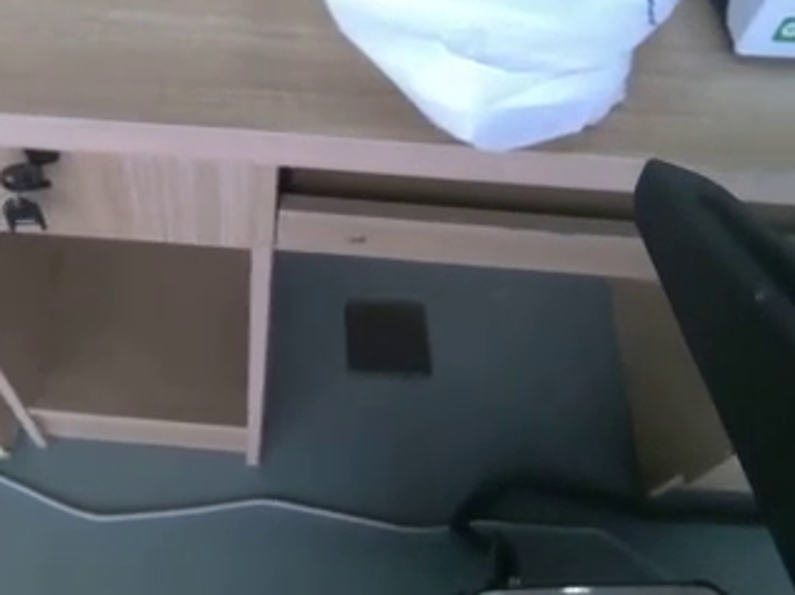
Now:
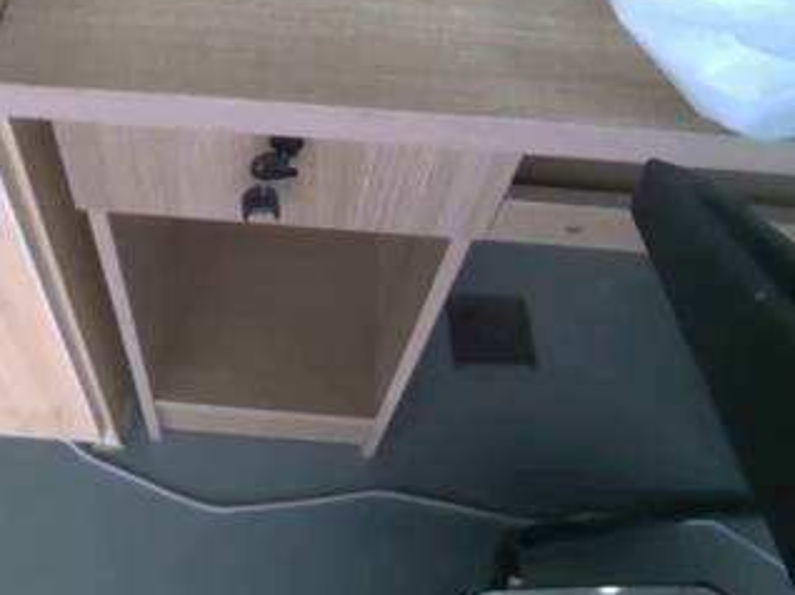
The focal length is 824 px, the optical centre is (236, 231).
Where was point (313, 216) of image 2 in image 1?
[93, 226]
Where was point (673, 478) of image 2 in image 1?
[560, 486]
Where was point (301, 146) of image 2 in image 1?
[55, 157]
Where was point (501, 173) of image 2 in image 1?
[263, 184]
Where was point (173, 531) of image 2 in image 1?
[52, 540]
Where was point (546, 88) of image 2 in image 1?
[283, 98]
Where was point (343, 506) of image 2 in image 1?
[225, 514]
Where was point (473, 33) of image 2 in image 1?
[222, 42]
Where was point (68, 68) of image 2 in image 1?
out of view
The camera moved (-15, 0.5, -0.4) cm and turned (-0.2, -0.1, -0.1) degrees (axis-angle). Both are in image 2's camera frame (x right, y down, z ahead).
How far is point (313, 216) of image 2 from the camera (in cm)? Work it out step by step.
Match in image 1: (93, 226)
Lens distortion: small
Corrected for the turn = (93, 226) rotated by (0.2, 0.1, 0.1) degrees = (94, 223)
Disparity in x = 94 - 313 = -219 px
Pixels from centre = 94 - 236 = -142 px
Depth = (focal length · move right - pixels from centre · move ahead) / disparity = (824 · (-15) - (-142) · (-0.4)) / (-219) = (-12360 - 56.8) / (-219) = -12416.8 / (-219) = 56.7 cm
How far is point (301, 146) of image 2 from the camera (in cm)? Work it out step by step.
Match in image 1: (55, 157)
Lens distortion: small
Corrected for the turn = (55, 157) rotated by (0.2, 0.1, 0.1) degrees = (57, 154)
Disparity in x = 57 - 301 = -244 px
Pixels from centre = 57 - 236 = -179 px
Depth = (focal length · move right - pixels from centre · move ahead) / disparity = (824 · (-15) - (-179) · (-0.4)) / (-244) = (-12360 - 71.6) / (-244) = -12431.6 / (-244) = 50.9 cm
